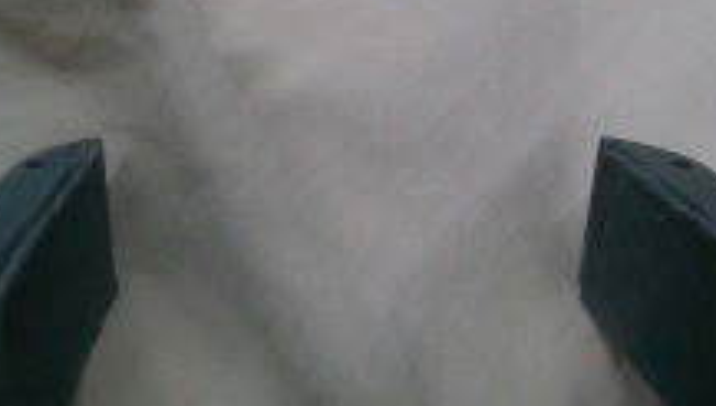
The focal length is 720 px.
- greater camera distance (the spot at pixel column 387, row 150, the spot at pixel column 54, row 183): the spot at pixel column 387, row 150
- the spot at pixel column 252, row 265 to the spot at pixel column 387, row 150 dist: 3.2 cm
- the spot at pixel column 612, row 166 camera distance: 9.6 cm
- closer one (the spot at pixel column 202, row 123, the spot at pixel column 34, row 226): the spot at pixel column 34, row 226
